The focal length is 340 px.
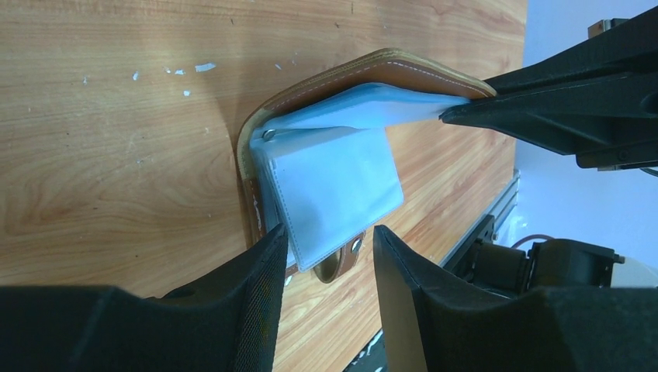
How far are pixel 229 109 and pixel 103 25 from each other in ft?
0.165

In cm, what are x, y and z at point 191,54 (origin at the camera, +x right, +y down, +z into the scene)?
(-5.4, -5.1, 12.5)

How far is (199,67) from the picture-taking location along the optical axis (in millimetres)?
129

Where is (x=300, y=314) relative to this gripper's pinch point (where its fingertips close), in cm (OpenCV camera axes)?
(-1.9, 5.5, 4.8)

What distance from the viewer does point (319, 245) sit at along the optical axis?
0.160 meters

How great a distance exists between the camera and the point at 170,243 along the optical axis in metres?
0.130

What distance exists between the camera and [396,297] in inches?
3.64

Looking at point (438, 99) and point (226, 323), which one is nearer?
point (226, 323)

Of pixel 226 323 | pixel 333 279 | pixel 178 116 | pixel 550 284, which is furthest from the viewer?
pixel 550 284

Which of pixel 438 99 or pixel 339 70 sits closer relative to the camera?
pixel 339 70

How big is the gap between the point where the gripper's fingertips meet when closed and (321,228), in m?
0.014

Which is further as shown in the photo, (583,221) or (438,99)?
(583,221)

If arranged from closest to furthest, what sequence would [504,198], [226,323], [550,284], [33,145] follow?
[226,323] < [33,145] < [550,284] < [504,198]

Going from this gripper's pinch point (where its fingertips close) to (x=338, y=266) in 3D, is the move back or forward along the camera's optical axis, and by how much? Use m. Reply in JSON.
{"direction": "forward", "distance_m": 0.047}

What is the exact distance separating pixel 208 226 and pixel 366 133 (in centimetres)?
10.1

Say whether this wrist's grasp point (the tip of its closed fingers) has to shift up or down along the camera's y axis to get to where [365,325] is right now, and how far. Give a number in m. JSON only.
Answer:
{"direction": "down", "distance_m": 0.087}

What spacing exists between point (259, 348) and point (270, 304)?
15 millimetres

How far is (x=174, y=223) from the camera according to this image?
0.427ft

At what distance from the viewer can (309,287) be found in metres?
0.200

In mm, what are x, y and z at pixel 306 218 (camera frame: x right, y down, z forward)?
(-13, 13, 155)

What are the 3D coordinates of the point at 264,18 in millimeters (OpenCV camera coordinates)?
(-31, -76, 148)

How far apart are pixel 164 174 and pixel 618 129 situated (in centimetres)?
20.1

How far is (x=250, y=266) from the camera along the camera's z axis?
0.095 metres

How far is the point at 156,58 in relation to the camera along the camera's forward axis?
11.6 centimetres

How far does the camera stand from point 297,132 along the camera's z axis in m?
0.157

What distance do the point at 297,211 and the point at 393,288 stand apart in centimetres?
6.6
